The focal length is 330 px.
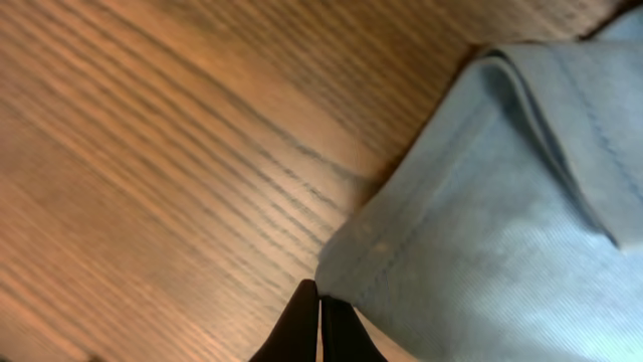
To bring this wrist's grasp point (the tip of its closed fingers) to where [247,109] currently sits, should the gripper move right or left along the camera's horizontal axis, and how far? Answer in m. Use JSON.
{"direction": "left", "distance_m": 0.025}

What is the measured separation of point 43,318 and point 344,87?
0.701 ft

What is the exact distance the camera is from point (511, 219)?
0.091 metres

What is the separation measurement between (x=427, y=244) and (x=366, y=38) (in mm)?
64

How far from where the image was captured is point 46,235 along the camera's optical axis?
0.519ft

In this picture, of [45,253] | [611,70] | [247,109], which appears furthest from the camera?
[45,253]

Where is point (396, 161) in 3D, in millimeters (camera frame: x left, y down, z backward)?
(-23, -7, -104)

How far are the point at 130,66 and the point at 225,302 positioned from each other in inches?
4.02

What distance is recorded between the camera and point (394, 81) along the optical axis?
0.316 feet

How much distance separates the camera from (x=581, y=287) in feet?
0.298

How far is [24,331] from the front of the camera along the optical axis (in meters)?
0.193

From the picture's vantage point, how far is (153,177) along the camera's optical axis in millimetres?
130

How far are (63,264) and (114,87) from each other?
10.3cm

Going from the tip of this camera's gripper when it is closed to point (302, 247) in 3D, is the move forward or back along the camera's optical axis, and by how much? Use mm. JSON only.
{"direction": "forward", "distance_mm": 29}

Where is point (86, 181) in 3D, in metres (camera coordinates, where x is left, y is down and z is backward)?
(0.102, 0.000, -0.140)

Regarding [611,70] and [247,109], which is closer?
[611,70]

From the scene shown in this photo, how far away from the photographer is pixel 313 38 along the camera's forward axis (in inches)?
3.84

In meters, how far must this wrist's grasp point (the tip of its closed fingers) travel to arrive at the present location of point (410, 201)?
0.039

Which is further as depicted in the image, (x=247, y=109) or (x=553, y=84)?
(x=247, y=109)

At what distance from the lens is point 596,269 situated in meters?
0.089

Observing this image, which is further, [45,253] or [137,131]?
[45,253]

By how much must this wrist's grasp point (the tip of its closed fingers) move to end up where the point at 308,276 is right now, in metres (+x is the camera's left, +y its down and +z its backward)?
(0.005, 0.003, -0.033)

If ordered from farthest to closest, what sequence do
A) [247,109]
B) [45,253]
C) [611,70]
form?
[45,253], [247,109], [611,70]

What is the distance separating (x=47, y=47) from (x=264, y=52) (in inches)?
3.44

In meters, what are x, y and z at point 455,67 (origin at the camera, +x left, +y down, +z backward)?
(-0.037, -0.032, -0.091)

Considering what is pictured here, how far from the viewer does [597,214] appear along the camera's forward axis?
8.4cm
